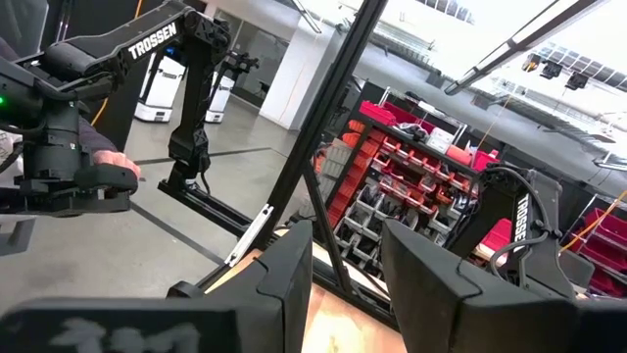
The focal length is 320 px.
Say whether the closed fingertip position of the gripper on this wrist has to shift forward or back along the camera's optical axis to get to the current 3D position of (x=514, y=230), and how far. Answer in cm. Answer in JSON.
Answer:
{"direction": "forward", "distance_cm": 29.9}

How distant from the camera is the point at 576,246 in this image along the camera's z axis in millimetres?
3679

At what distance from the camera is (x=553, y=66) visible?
12.063ft

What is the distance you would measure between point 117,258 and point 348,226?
4.658ft

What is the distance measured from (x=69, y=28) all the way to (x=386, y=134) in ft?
6.62

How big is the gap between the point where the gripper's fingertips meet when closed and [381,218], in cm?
209.1

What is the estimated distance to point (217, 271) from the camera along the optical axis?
563 mm

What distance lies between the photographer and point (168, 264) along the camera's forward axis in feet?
5.42

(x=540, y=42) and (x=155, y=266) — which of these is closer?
(x=155, y=266)

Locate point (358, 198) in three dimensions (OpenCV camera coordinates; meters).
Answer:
(0.306, 0.142, 2.242)

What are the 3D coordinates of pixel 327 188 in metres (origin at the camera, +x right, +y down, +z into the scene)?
(0.100, 0.081, 2.489)

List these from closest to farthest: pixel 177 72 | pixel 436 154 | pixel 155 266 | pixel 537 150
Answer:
1. pixel 155 266
2. pixel 436 154
3. pixel 177 72
4. pixel 537 150

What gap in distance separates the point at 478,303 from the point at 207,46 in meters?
0.63

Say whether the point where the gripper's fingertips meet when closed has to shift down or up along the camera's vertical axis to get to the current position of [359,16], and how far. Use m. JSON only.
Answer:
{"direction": "up", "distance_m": 0.317}

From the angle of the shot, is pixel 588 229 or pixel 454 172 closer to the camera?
pixel 454 172

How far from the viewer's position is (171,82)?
3.35m

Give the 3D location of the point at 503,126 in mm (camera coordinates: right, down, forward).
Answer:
(2629, -720, 4380)

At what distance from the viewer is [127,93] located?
215.4 cm

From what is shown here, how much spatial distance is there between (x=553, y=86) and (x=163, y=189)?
15.171 feet

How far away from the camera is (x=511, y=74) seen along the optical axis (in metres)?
3.94

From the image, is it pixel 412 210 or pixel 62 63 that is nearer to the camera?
pixel 62 63

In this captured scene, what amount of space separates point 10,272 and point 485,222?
1.66 m

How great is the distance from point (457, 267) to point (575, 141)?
5.40 m

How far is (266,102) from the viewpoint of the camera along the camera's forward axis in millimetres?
5282

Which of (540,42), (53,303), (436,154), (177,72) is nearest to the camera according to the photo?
(53,303)

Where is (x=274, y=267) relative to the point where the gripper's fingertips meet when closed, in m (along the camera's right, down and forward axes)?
(-0.019, 0.001, -0.039)

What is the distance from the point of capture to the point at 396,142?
2.19m
